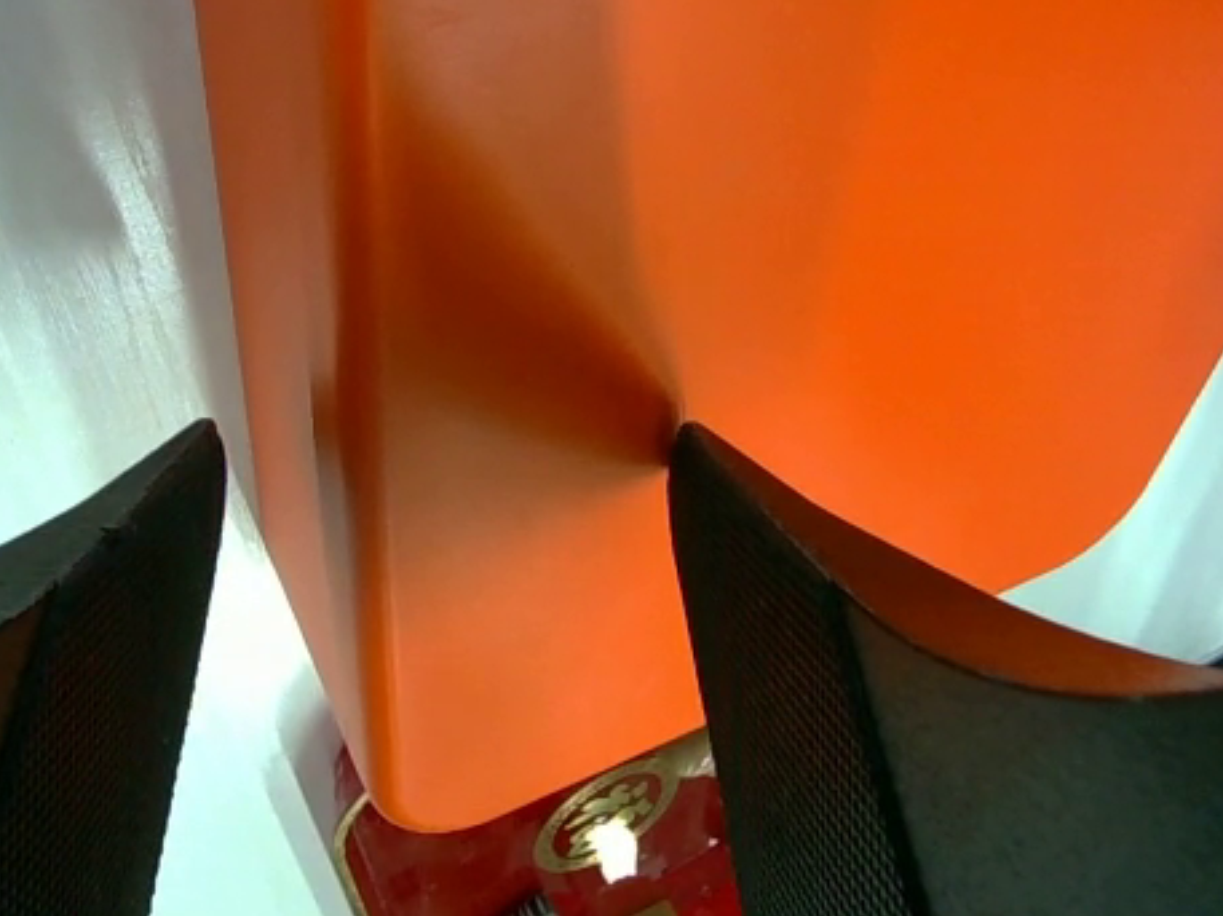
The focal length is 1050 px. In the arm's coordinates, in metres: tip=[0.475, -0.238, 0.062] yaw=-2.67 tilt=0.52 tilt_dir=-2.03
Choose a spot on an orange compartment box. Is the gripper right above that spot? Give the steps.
Orange compartment box: at (798, 57)
Where the gripper would land: (441, 445)
Offset right in the image: about 0.034 m
Offset up in the image: about 0.059 m
Image right, in the arm's axes = (cos(yaw), sin(yaw)) = (cos(-2.67), sin(-2.67)) = (-0.891, -0.454)
Image up, in the arm's axes = (-sin(yaw), cos(yaw)) = (0.454, -0.891)
Move = offset right * image right + offset up * image up = 0.034 * (-0.891, -0.454) + 0.059 * (0.454, -0.891) = (-0.004, -0.068) m
Target = tip + move = (0.475, -0.238) + (-0.004, -0.068) = (0.471, -0.306) m
Distance to move = sqrt((-0.004)^2 + (-0.068)^2) = 0.068 m
Lined up (within 0.02 m)? 0.068 >= 0.02, so no
